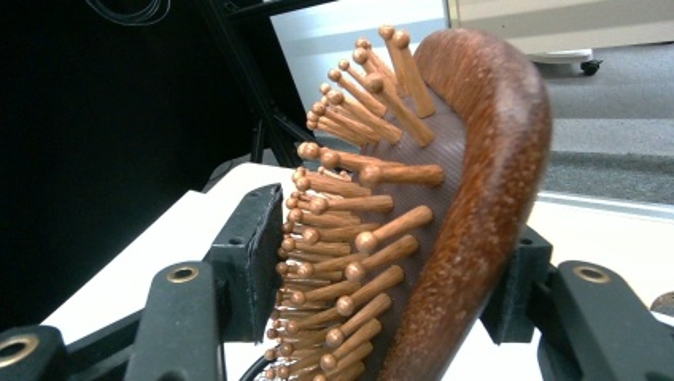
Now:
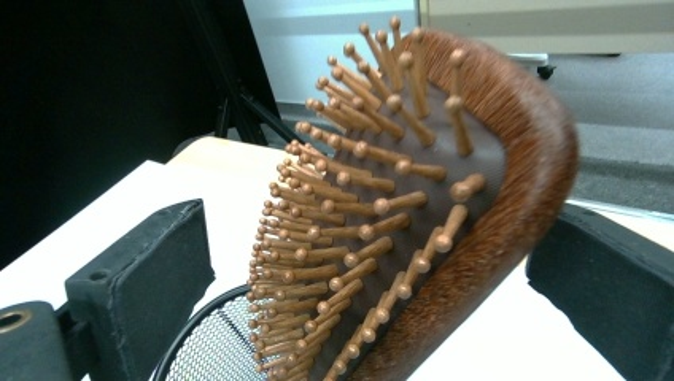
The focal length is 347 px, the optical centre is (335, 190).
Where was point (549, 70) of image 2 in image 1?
[594, 65]
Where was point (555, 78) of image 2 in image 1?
[603, 73]
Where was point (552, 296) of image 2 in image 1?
on the gripper
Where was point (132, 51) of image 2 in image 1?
[172, 83]
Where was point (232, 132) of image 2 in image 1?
[268, 153]
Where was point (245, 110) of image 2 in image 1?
[279, 130]
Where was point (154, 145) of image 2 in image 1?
[195, 170]
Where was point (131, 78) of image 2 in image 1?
[171, 108]
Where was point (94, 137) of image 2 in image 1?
[140, 166]
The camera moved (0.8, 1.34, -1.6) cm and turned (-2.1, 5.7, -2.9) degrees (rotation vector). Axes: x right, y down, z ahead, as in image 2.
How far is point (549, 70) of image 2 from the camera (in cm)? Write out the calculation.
Match in image 1: (594, 65)
Lens distortion: small
Without the rotation = (594, 65) rotated by (2.1, -5.7, 2.9) degrees = (552, 71)
Parallax in x = 552 - 549 = 3 px, too small to triangulate
Depth ≈ 152.2 cm
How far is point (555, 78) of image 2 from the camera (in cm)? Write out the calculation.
Match in image 1: (603, 73)
Lens distortion: small
Without the rotation = (603, 73) rotated by (2.1, -5.7, 2.9) degrees = (560, 79)
Parallax in x = 560 - 555 = 5 px, too small to triangulate
Depth ≈ 155.1 cm
